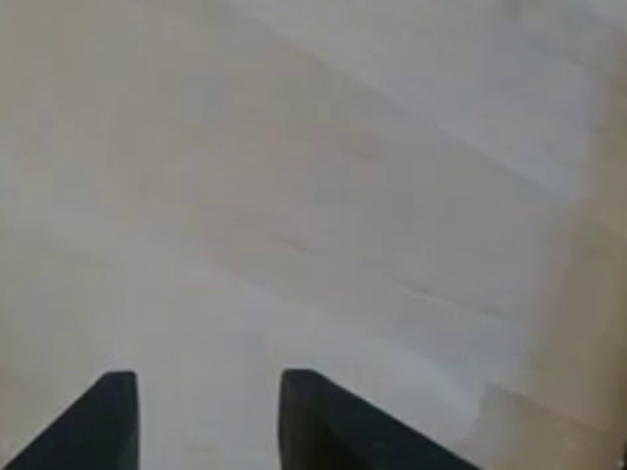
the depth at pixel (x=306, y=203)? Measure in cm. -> Pixel (x=306, y=203) sits about 18 cm away.
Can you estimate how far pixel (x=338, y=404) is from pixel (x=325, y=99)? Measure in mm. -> Just about 104 mm.
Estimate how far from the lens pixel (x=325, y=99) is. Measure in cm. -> It's roughly 19 cm from the lens.
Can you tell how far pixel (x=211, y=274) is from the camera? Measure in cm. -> Close to 17 cm.
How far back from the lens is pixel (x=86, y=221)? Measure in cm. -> About 16 cm from the camera.
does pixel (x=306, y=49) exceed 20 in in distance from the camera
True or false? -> false
